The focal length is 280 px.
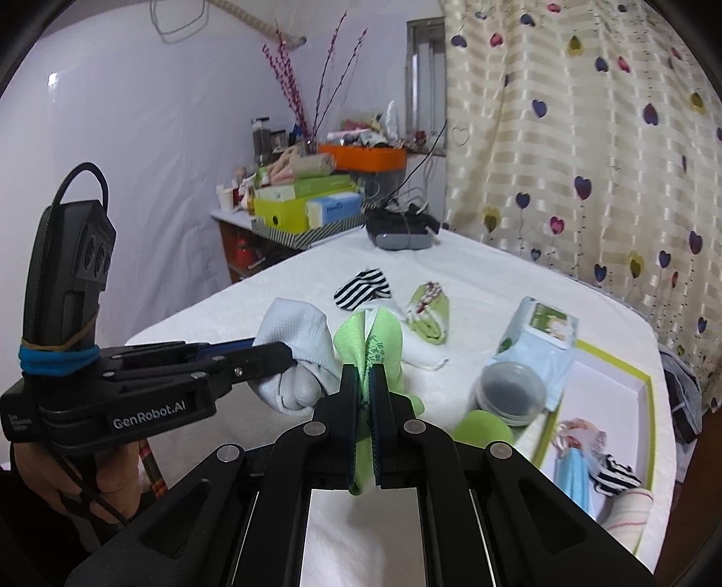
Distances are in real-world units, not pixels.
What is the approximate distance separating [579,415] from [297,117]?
1.208 m

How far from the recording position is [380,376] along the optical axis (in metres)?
0.110

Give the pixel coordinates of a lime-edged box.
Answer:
(632,384)

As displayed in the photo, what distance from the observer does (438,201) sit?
830 millimetres

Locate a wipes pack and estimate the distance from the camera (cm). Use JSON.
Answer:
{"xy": [542, 334], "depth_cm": 24.9}

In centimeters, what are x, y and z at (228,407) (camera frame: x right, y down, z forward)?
(-14.2, 11.3, 26.2)

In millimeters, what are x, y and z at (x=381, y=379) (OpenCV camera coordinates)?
(9, 30, 107)

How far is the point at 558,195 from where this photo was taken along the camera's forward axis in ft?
1.859

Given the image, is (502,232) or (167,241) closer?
(502,232)

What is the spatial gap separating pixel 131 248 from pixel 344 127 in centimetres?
96.0

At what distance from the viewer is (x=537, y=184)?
0.578 meters

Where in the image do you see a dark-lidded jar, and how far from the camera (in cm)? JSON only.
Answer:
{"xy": [510, 393], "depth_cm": 20.9}

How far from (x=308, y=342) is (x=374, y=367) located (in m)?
0.065

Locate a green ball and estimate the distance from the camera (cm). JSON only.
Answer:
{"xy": [483, 429], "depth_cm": 18.0}

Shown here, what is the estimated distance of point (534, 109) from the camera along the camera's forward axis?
1.554ft

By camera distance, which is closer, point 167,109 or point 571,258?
point 571,258

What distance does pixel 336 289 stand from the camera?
0.459m

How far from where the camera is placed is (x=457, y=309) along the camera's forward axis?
41.0 cm

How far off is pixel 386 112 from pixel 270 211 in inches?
22.09

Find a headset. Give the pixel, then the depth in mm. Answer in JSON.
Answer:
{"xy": [400, 230], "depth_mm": 565}

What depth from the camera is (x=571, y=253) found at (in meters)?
0.619

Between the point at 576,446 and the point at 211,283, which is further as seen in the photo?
the point at 211,283

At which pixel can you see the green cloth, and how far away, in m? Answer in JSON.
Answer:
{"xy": [379, 339], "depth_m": 0.134}
